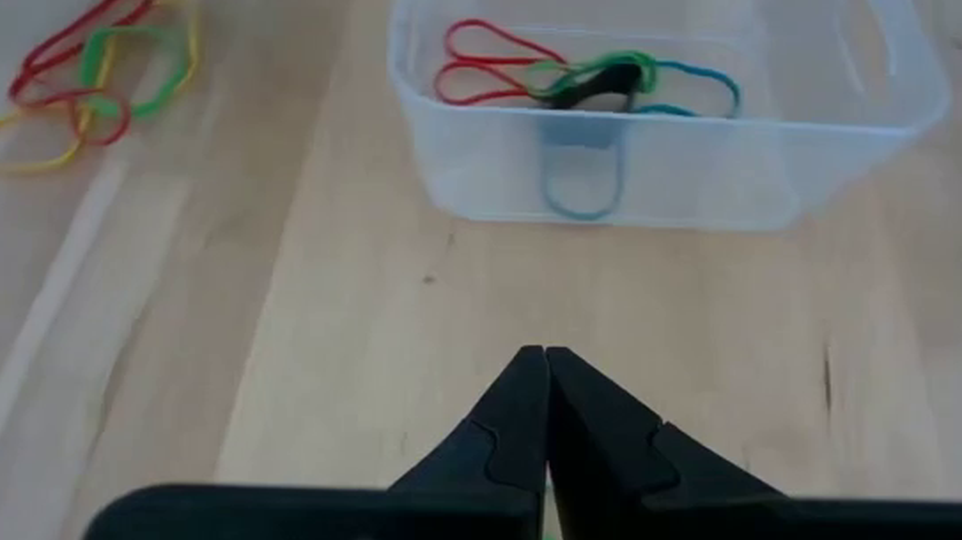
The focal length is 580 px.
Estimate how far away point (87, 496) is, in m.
0.203
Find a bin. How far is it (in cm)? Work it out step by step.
Location: (667, 128)
Opposite edges: (395, 90), (948, 90)
Size in pixels = 948 - 395 = 553 px
Real size ~ 19.1 cm
Depth = focal length * real size / size in pixels = 580 * 19.1 / 553 = 20.0 cm
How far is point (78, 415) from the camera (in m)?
0.215
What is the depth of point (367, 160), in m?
0.271
